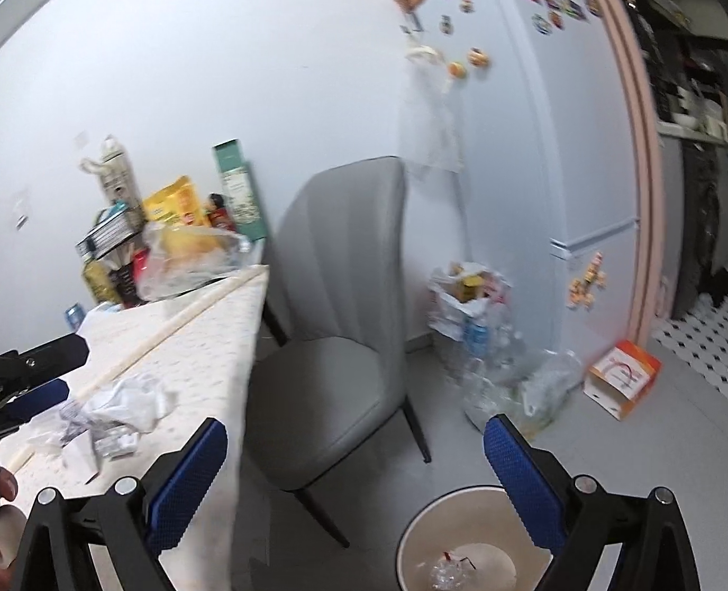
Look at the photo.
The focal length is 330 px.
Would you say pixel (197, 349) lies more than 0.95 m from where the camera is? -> No.
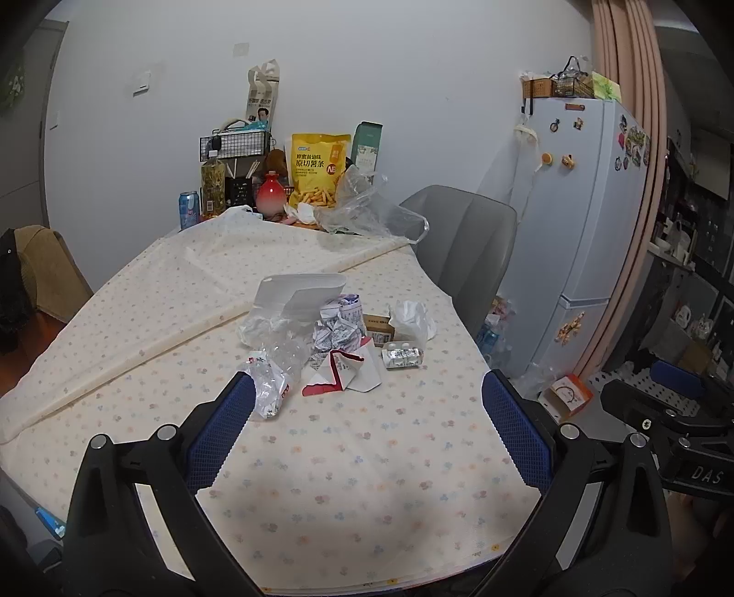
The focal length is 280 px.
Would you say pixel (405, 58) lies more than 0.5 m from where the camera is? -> Yes.
